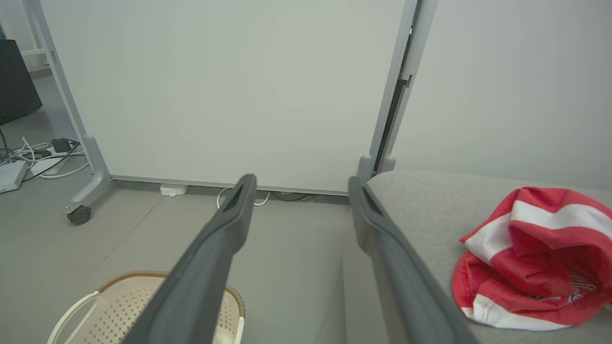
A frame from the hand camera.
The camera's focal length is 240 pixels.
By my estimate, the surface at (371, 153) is 77.8 centimeters from the camera.
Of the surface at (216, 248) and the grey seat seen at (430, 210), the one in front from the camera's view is the surface at (216, 248).
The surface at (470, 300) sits 23.9 centimeters from the camera.
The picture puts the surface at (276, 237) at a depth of 76.2 centimeters.
